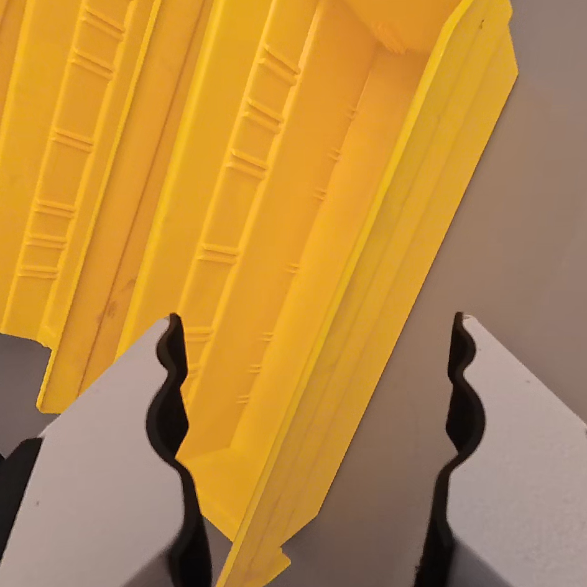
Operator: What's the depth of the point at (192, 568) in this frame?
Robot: The z-distance from the camera to the point at (192, 568) is 7.0 cm.
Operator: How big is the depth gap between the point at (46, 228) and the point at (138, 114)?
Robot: How much farther the point at (46, 228) is than the point at (138, 114) from the camera: 9.6 cm.
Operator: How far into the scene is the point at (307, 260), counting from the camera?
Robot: The camera's distance to the point at (307, 260) comes out to 29.4 cm.
